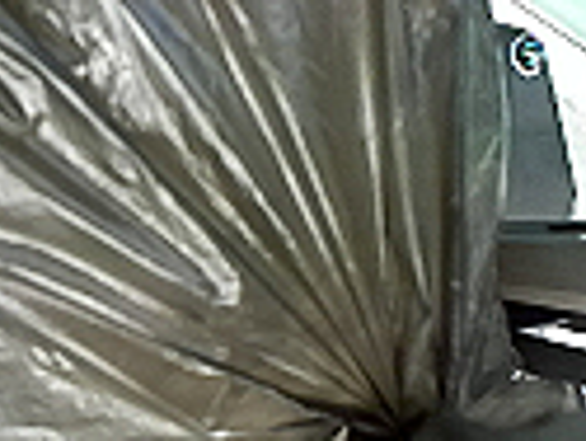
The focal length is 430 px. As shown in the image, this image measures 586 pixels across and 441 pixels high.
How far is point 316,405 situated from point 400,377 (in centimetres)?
2.8

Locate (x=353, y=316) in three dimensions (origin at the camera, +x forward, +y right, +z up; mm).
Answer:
(133, 19, -30)

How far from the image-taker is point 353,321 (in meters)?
0.133

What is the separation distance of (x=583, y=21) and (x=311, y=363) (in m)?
1.076

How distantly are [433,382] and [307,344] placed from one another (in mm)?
43

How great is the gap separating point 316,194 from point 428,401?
7.5 cm

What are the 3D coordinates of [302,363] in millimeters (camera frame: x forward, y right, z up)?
(133, 3, -45)

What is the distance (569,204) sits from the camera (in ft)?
1.863

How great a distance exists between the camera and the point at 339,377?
132 mm

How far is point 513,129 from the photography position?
1.786 ft

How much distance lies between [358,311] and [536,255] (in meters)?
0.111

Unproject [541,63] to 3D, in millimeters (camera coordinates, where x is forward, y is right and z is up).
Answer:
(570, 341, 216)

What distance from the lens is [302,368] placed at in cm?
13.3

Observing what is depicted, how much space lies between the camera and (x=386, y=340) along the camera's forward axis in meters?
0.134

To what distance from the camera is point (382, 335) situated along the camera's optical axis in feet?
0.440

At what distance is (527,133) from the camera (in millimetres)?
555

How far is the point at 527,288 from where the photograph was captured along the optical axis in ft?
0.604

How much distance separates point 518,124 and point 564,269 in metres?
0.425
